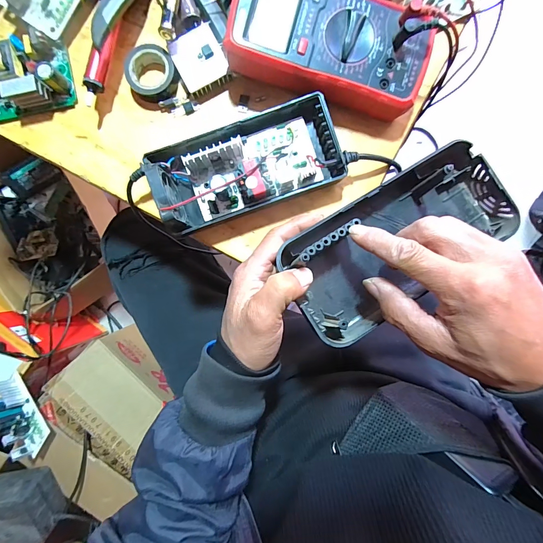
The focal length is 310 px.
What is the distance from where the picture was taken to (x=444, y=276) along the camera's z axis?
20.3 cm

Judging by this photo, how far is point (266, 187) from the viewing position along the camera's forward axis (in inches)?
11.16

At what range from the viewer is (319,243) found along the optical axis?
0.254 m

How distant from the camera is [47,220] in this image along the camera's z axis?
0.829 meters

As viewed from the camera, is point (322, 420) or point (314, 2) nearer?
point (314, 2)

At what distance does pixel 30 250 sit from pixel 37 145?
543mm

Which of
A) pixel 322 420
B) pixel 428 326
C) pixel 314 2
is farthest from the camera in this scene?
pixel 322 420

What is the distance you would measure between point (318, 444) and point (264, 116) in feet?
1.146

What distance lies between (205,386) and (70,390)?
440 millimetres

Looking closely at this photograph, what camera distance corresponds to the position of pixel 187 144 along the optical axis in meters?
0.306

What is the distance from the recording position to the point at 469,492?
0.735ft

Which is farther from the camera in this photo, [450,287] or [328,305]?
[328,305]

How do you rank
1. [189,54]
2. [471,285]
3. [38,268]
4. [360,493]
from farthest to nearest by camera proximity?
1. [38,268]
2. [189,54]
3. [360,493]
4. [471,285]

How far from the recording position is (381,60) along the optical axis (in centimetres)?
28.4

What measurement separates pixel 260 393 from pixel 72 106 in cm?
35.1

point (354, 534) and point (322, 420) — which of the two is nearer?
point (354, 534)

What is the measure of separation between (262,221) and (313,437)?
24.7 centimetres

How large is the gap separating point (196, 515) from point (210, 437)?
65 millimetres

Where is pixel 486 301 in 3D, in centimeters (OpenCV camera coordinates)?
(13.1, 1.8, 19.1)

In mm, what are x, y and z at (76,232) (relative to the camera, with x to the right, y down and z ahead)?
(-508, -101, 816)

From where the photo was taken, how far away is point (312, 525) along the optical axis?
0.240 metres

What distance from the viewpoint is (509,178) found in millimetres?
938

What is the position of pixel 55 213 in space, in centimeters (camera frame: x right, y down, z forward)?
(-55.9, -15.1, 81.3)
